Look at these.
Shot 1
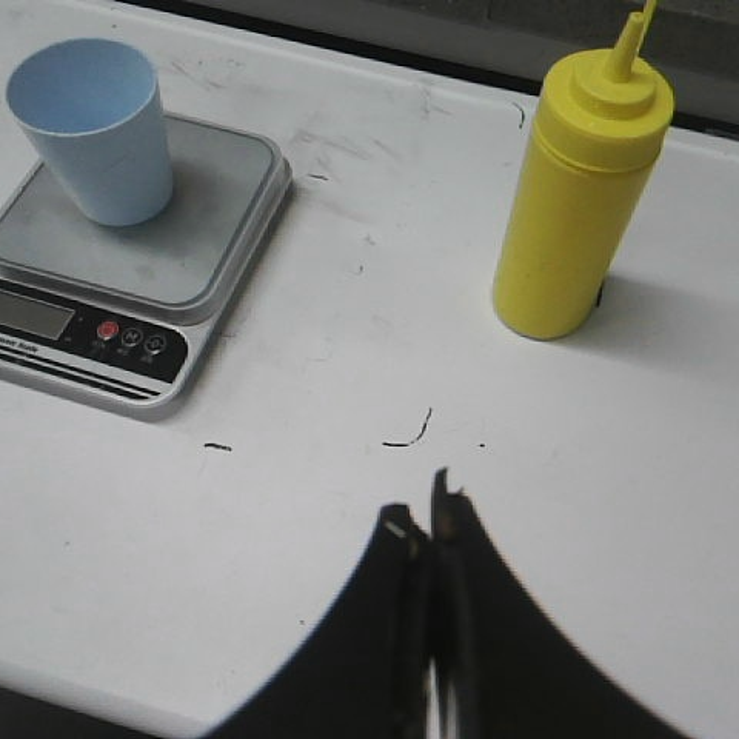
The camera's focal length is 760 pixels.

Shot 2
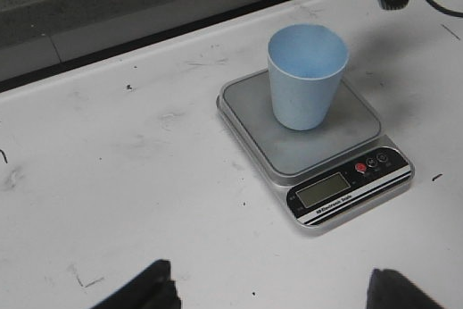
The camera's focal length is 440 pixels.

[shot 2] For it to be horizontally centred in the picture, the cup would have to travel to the left.
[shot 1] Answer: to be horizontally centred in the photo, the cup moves right.
